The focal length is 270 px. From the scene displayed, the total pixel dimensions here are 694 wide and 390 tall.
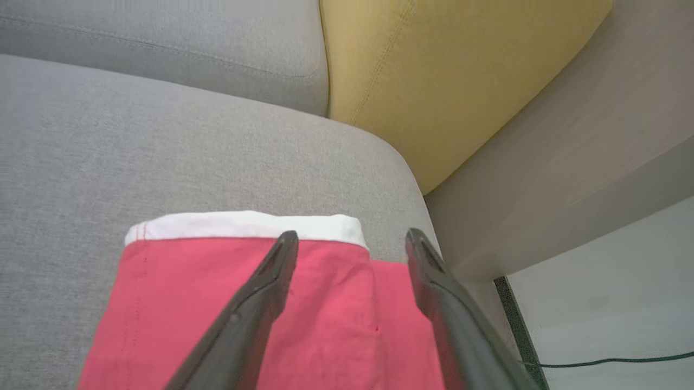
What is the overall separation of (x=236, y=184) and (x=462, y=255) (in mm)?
532

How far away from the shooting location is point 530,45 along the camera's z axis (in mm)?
353

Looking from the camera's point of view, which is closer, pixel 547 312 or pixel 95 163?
pixel 95 163

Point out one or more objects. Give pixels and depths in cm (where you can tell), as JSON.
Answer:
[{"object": "garment", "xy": [179, 303]}, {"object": "grey back cushion", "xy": [163, 43], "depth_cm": 36.7}, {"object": "yellow cushion", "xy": [450, 70], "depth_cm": 37.4}]

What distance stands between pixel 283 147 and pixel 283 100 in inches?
7.18

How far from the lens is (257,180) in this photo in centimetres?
26.5

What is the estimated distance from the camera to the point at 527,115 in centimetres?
47.7

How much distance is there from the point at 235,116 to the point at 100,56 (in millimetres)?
227

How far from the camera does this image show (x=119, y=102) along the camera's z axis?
0.849 ft

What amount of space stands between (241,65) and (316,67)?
14.0cm

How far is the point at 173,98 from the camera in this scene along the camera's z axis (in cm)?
29.0

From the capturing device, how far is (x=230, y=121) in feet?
0.987

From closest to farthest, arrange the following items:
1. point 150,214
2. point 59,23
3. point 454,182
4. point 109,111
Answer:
point 150,214 < point 109,111 < point 59,23 < point 454,182

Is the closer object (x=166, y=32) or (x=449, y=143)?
(x=166, y=32)

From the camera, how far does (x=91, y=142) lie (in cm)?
22.1

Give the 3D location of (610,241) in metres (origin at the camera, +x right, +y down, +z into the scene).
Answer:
(0.568, 0.054, 0.557)

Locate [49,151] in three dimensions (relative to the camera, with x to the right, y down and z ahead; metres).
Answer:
(-0.239, -0.052, 0.202)

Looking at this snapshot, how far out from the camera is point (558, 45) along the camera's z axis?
35.8 centimetres
